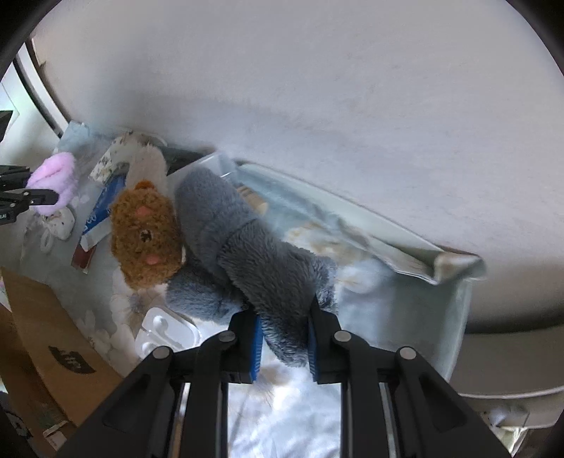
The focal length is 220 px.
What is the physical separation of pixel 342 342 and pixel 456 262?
9.16 inches

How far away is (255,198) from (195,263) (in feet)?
0.485

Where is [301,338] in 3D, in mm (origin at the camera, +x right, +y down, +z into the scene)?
(9, 46, 92)

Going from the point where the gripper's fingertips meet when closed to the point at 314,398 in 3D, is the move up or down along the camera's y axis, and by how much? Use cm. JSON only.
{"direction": "down", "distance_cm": 12.7}

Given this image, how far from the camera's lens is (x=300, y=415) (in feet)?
0.546

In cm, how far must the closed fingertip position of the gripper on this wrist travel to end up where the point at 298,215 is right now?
13.1

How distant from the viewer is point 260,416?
6.43 inches

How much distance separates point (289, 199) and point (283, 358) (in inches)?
7.38

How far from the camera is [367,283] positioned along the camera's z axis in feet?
0.723

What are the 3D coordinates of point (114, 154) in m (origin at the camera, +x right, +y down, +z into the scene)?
(-0.252, -0.125, 0.235)

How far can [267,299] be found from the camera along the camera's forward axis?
96 mm

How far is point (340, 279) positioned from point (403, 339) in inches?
4.16

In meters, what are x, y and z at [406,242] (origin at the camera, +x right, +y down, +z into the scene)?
(0.154, 0.006, 0.237)

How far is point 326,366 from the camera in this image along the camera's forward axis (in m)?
0.062

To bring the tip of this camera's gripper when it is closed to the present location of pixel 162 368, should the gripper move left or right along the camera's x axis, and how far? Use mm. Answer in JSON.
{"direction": "left", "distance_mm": 39}

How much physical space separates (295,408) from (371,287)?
6.06 inches

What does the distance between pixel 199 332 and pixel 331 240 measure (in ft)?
0.558

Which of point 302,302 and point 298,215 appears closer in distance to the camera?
point 302,302

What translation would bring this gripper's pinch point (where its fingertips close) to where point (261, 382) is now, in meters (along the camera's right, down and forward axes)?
(-0.022, 0.105, 0.048)

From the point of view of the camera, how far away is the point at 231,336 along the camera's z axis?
0.235 ft

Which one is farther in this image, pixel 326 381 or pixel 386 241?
pixel 386 241

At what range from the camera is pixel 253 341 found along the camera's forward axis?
0.073 metres

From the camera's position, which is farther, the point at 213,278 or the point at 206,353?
the point at 213,278

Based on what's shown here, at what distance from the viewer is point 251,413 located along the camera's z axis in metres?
0.164

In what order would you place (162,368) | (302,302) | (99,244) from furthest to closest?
(99,244), (302,302), (162,368)

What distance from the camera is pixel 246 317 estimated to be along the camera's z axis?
8.8 centimetres

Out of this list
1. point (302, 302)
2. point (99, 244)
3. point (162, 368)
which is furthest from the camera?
point (99, 244)
